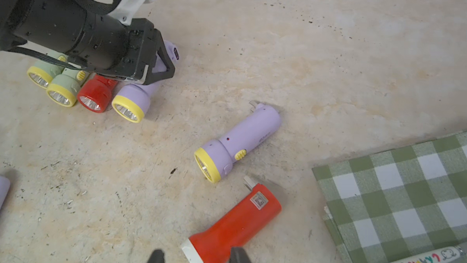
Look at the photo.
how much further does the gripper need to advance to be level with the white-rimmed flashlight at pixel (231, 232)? Around 128 mm.
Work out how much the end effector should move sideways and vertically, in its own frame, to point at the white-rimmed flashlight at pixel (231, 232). Right by 31 mm; down by 147 mm.
